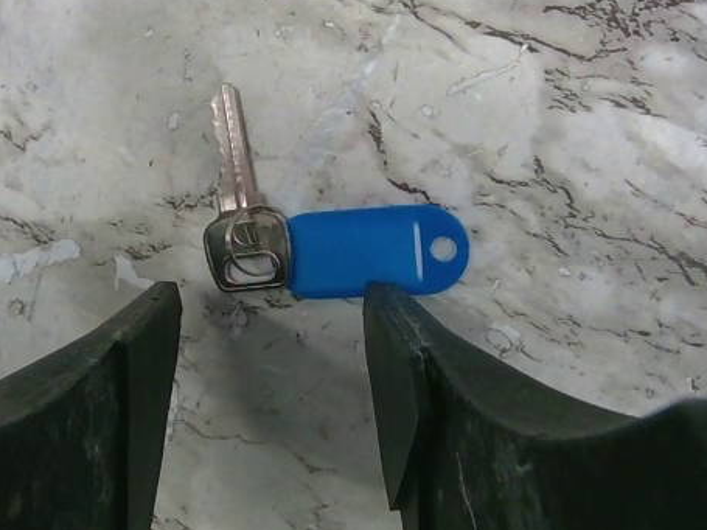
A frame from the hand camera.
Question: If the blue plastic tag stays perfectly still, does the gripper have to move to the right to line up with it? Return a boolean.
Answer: True

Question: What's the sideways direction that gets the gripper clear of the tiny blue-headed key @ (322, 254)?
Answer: left

